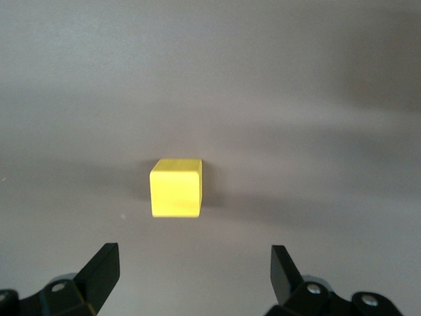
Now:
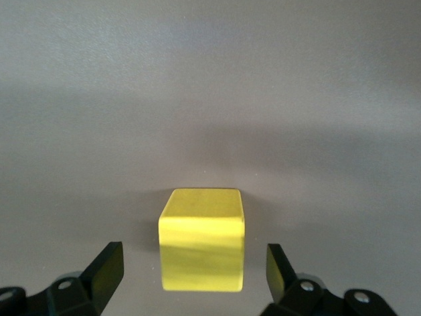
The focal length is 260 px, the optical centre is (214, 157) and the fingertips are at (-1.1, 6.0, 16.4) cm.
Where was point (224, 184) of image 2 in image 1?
[192, 156]
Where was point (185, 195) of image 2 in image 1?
[166, 162]
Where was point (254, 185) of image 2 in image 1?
[211, 157]
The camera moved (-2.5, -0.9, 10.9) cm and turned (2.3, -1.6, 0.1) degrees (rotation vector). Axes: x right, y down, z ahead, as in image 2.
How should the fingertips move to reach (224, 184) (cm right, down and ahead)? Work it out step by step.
Same point in image 1: (192, 156)
Lens distortion: small
With the camera's turn undone = (192, 156) rotated by (-2.3, 1.6, -0.1) degrees = (199, 166)
Shift in x = 199 - 224 = -25 px
Pixels from centre = 199 - 214 = -15 px
Depth = (focal length * move right - pixels from centre * move ahead) / shift = (260 * (-2.5) - (-15) * 10.9) / (-25) = (-650 - (-163.5)) / (-25) = -486.5 / (-25) = 19.5 cm
Right of the camera = (x - centre x) * depth / focal length = (224 - 214) * 19.5 / 260 = 0.8 cm
Down from the camera = (y - centre y) * depth / focal length = (184 - 157) * 19.5 / 260 = 2.0 cm
From the fingertips = (right, down, depth) - fingertips = (0.8, 2.0, 19.5) - (-1.1, 6.0, 16.4) = (1.9, -4.0, 3.1) cm
If I closed now, would that point be between the fingertips? no
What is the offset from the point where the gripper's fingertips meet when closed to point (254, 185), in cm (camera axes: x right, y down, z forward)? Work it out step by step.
Same point in image 1: (211, 157)
Lens distortion: small
With the camera's turn undone = (211, 157) rotated by (-2.3, 1.6, -0.1) degrees = (218, 167)
Shift in x = 218 - 254 = -36 px
Pixels from centre = 218 - 214 = 4 px
Depth = (focal length * move right - pixels from centre * move ahead) / shift = (260 * (-2.5) - 4 * 10.9) / (-36) = (-650 - 43.6) / (-36) = -693.6 / (-36) = 19.3 cm
Right of the camera = (x - centre x) * depth / focal length = (254 - 214) * 19.3 / 260 = 3.0 cm
Down from the camera = (y - centre y) * depth / focal length = (185 - 157) * 19.3 / 260 = 2.1 cm
From the fingertips = (right, down, depth) - fingertips = (3.0, 2.1, 19.3) - (-1.1, 6.0, 16.4) = (4.1, -3.9, 2.9) cm
If I closed now, would that point be between the fingertips? no
